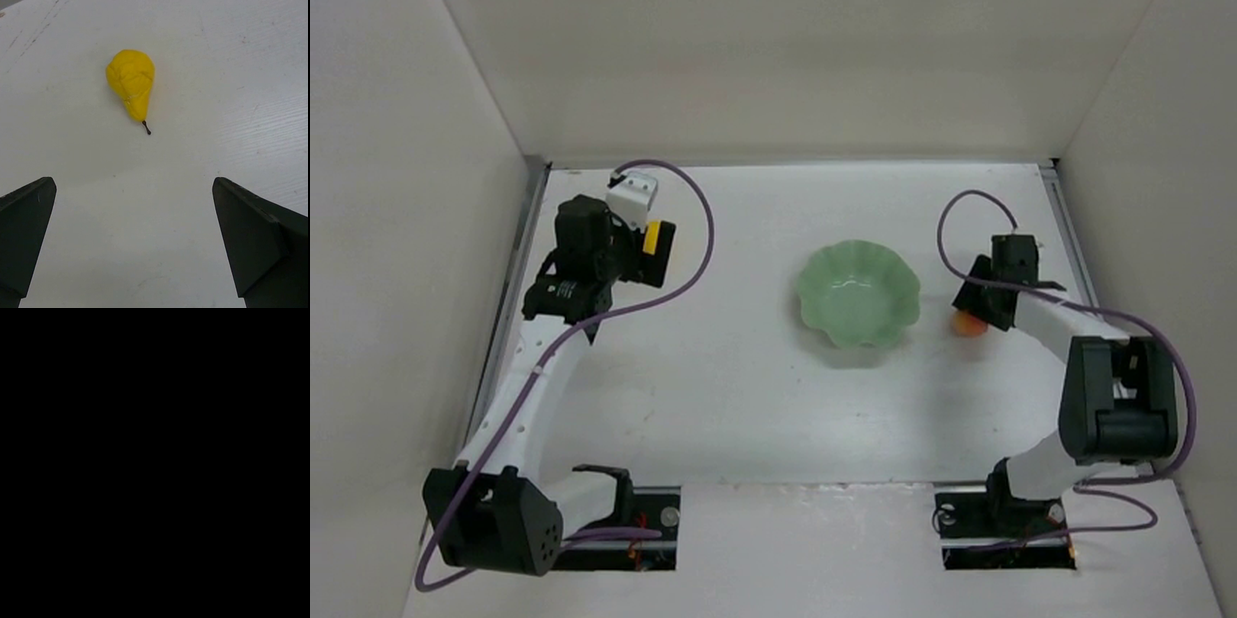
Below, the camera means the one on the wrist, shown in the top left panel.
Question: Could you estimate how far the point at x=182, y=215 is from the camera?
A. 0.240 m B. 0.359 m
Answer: B

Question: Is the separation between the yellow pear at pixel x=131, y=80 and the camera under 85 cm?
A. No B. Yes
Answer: B

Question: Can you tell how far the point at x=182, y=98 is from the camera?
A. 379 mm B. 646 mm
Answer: A

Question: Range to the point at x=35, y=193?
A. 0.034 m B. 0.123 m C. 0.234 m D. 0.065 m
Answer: B

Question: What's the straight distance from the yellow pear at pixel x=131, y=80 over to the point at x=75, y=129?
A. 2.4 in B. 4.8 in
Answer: B

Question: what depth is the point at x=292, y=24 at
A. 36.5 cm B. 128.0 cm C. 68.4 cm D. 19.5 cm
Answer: A

